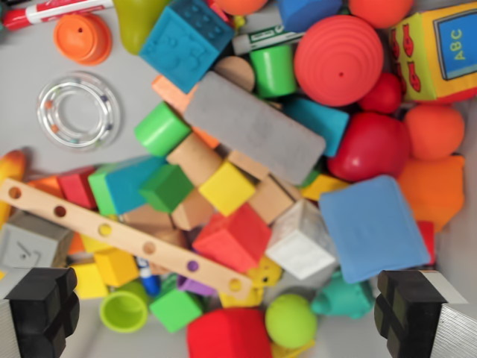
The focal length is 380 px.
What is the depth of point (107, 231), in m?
0.416
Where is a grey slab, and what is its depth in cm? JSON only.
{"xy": [253, 135], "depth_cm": 35.1}
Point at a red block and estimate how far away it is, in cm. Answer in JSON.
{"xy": [228, 334], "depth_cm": 42.4}
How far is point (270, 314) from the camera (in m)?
0.456
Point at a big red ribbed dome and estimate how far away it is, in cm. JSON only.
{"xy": [340, 60], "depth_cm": 33.0}
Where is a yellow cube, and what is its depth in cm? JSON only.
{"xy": [226, 189], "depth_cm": 39.6}
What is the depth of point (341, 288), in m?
0.439
